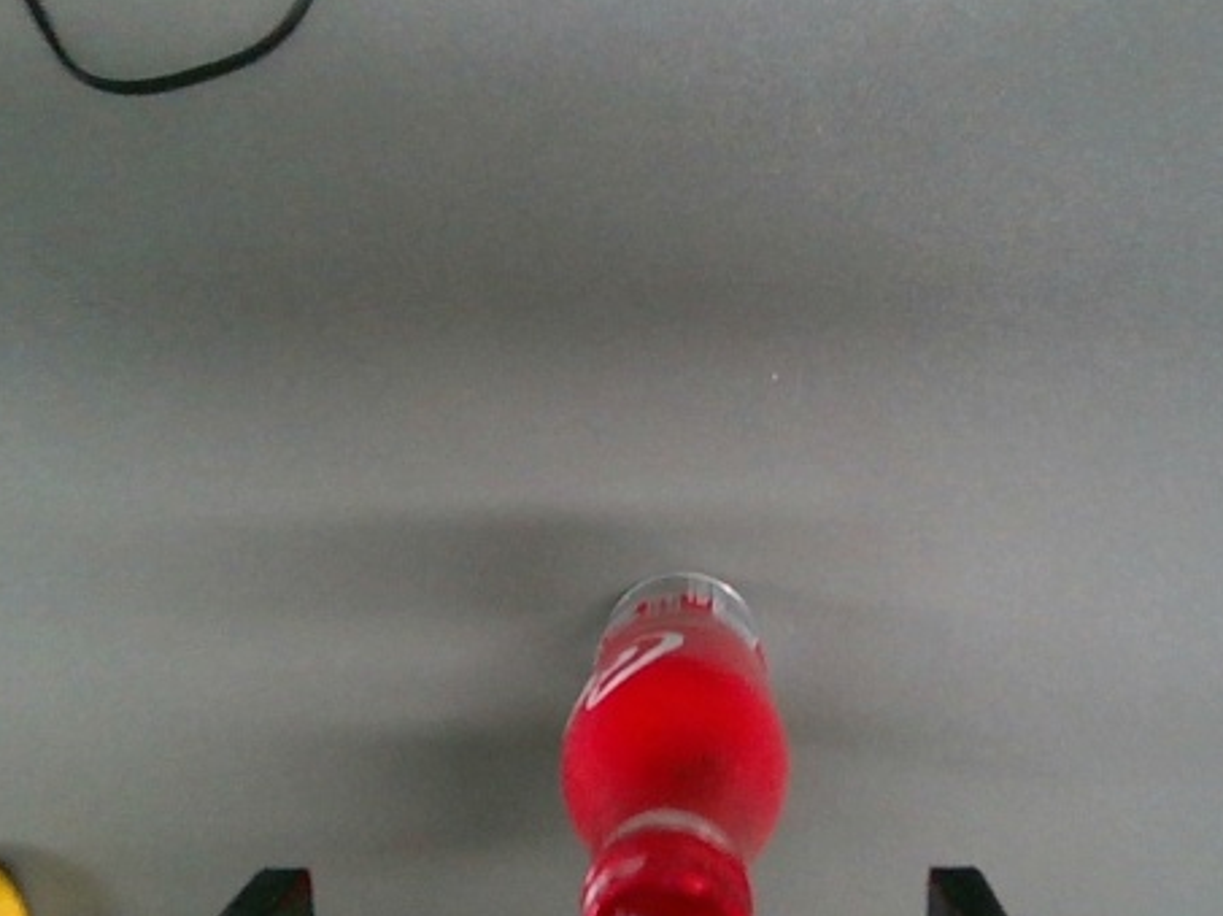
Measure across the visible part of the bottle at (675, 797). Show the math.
Actual size ≈ 4.5 cm
Opposite edges: (565, 797), (784, 797)
Size in the image = 784 - 565 = 219 px
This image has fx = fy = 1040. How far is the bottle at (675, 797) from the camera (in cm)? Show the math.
Depth = focal length · actual size / size in the image = 1040 · 4.5 / 219 = 21.4 cm
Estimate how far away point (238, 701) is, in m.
0.34
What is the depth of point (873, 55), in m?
0.31
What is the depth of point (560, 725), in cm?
33.7
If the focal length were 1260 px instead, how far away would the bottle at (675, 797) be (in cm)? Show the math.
Depth = focal length · actual size / size in the image = 1260 · 4.5 / 219 = 25.9 cm
